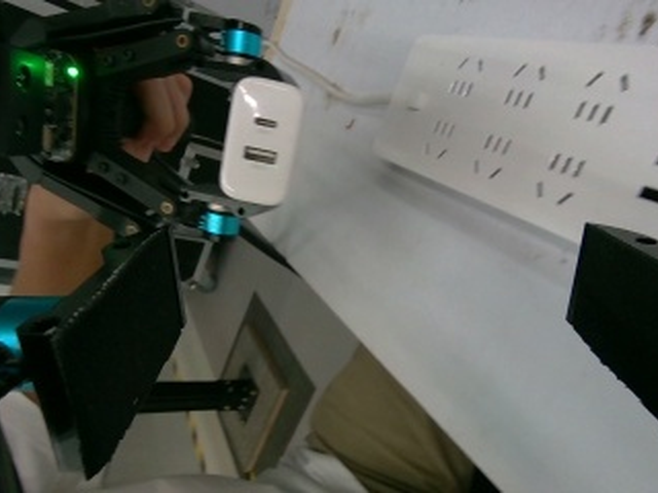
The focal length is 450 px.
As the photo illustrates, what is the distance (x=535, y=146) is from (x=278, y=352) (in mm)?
1595

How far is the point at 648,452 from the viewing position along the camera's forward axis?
0.603ft

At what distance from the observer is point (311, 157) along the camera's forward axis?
0.45 metres

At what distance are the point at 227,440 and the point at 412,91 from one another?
6.446 feet

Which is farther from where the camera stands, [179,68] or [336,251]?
[336,251]

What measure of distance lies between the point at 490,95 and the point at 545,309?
0.390ft

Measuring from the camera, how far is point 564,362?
21.7cm

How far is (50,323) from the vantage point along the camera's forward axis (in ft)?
0.21

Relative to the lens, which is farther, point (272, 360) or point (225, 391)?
point (225, 391)

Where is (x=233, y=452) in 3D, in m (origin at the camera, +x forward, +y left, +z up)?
(1.878, 0.403, -0.871)

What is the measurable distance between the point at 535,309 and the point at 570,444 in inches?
2.59

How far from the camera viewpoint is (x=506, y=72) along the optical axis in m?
0.24

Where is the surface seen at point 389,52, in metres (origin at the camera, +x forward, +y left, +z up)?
(0.373, -0.051, 0.163)

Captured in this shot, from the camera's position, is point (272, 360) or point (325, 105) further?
point (272, 360)

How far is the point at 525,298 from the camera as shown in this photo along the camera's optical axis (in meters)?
0.24

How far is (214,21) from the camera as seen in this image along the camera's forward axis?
0.619ft

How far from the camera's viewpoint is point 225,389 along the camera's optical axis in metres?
1.88
